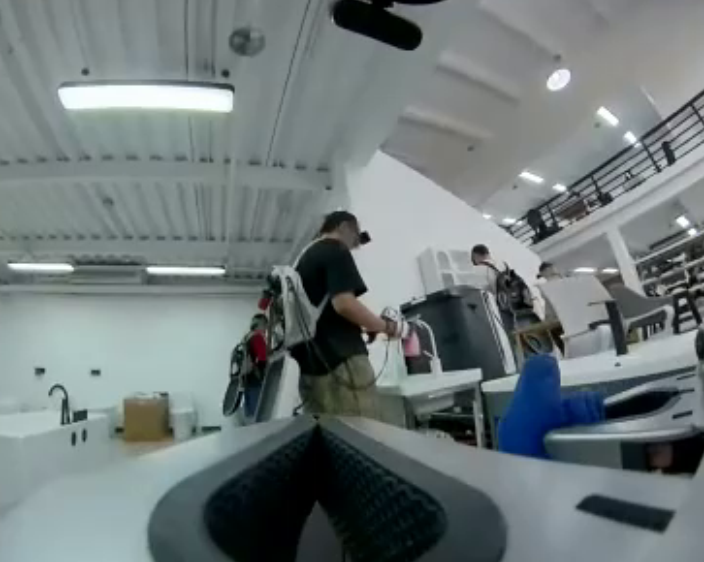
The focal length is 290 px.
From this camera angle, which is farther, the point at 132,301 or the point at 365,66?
the point at 132,301

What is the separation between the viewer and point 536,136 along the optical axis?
5859 millimetres

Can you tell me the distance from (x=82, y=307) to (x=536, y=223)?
33.332 ft

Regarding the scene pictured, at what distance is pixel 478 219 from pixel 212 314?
480.1 cm

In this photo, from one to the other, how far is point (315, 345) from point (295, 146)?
2.109 metres

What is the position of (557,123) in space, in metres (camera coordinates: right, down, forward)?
(4.740, -3.478, 5.532)

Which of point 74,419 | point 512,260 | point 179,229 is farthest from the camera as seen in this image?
point 512,260

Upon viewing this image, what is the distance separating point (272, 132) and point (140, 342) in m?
4.145

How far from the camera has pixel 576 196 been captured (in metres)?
6.148

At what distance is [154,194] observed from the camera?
2.778 m

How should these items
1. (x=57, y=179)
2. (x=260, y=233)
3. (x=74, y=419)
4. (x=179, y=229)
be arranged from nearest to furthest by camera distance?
(x=74, y=419)
(x=57, y=179)
(x=179, y=229)
(x=260, y=233)

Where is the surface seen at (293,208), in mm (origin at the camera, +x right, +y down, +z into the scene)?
(-735, -935, 3623)

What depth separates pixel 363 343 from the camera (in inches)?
53.66

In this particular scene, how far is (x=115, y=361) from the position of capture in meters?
3.907

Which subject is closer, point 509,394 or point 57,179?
point 509,394

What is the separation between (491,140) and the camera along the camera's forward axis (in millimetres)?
5861

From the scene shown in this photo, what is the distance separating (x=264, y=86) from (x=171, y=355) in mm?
4424

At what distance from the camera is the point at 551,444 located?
176 millimetres

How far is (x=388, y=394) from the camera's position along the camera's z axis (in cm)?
141.7

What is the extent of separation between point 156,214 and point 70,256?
2.134m

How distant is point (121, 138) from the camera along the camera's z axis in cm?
194.5

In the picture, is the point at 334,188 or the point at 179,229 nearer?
the point at 334,188

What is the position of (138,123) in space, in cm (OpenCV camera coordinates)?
(-174.5, -132.0, 186.2)
